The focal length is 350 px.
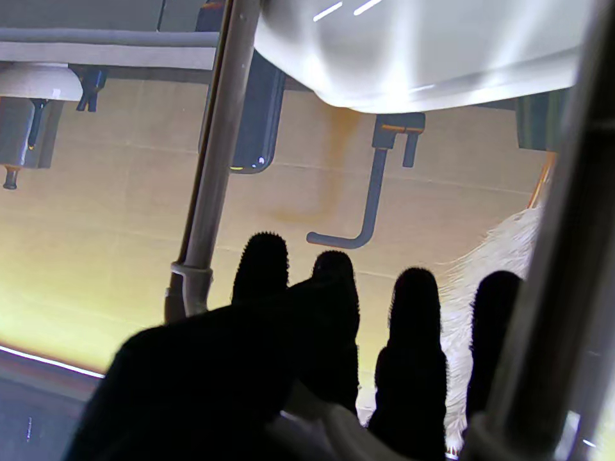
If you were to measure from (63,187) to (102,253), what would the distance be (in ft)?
0.324

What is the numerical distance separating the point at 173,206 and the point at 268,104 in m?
0.149

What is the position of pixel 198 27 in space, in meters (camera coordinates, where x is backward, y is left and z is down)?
(-0.413, 0.123, -0.229)

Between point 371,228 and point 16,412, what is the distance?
0.459 metres

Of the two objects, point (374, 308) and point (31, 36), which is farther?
point (31, 36)

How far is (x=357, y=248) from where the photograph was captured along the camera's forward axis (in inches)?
13.38

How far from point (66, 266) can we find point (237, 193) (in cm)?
22.0

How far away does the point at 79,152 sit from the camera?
0.427m

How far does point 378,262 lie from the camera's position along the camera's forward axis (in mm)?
335

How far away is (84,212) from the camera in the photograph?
0.414m

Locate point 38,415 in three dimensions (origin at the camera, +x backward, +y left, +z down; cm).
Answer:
(-39.8, 30.8, 21.2)

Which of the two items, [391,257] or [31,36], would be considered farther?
[31,36]

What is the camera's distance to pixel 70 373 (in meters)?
0.392

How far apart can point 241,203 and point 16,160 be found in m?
0.306

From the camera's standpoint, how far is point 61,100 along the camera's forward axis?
44.2cm

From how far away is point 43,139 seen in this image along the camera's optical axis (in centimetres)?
44.1

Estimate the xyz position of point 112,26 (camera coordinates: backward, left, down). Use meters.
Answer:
(-0.436, 0.232, -0.242)

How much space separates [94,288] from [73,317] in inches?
1.66

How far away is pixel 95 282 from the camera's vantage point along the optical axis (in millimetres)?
397

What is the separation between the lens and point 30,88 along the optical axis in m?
0.456

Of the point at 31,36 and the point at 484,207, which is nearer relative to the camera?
the point at 484,207
